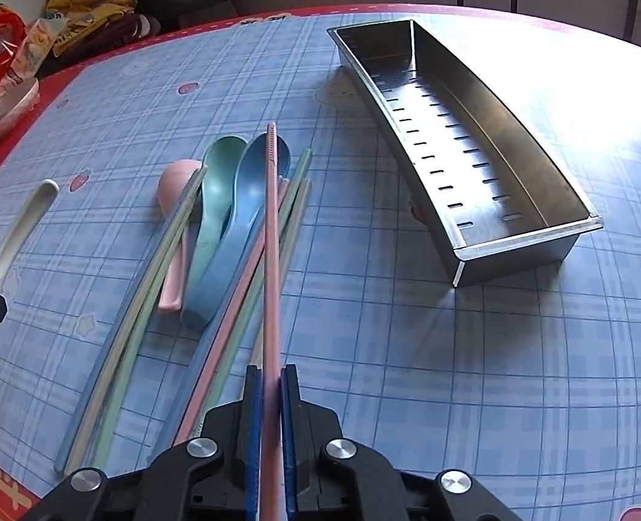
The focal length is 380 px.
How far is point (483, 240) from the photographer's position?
212 millimetres

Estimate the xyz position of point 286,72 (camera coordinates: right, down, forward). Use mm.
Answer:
(-30, -196, 356)

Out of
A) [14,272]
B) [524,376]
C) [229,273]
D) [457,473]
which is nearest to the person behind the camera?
[457,473]

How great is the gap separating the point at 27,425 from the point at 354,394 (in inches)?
8.49

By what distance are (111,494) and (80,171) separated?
363 millimetres

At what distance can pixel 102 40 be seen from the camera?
2.093 ft

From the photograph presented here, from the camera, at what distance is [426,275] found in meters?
0.21

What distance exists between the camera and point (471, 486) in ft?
0.21

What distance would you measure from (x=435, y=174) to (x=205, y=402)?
0.668 ft

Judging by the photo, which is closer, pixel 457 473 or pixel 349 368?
pixel 457 473

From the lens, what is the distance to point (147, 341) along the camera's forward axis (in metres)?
0.20

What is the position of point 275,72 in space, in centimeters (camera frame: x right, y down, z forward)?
(-4.1, -19.8, 36.0)

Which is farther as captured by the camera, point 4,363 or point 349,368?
point 4,363

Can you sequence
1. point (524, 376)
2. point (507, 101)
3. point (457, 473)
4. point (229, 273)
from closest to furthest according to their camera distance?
point (457, 473) < point (524, 376) < point (229, 273) < point (507, 101)

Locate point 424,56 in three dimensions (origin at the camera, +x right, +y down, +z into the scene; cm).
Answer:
(10.9, -20.2, 32.5)

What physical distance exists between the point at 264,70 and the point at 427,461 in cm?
38.3

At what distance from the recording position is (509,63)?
327mm

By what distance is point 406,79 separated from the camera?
321 millimetres

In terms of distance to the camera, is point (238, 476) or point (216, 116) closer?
point (238, 476)

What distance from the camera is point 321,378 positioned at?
0.18m

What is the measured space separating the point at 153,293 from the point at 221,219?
6.3 centimetres

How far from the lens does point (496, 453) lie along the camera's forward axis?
14.7 cm

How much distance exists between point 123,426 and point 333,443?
0.515ft
